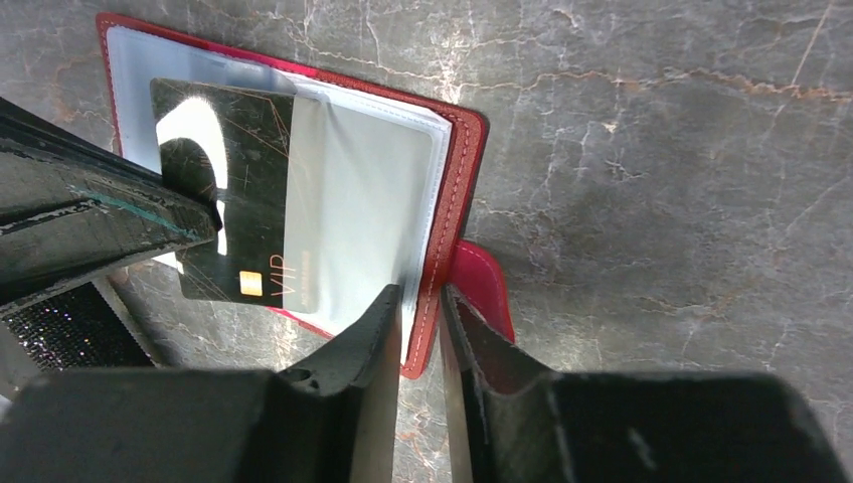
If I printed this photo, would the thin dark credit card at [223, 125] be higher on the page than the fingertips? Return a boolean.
True.
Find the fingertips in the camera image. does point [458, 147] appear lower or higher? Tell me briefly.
In the camera image, point [458, 147] appears higher than the fingertips.
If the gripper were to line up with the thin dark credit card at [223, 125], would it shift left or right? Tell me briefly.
In this image, the thin dark credit card at [223, 125] sits on the gripper's left.
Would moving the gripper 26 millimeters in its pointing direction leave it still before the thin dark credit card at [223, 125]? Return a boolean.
true
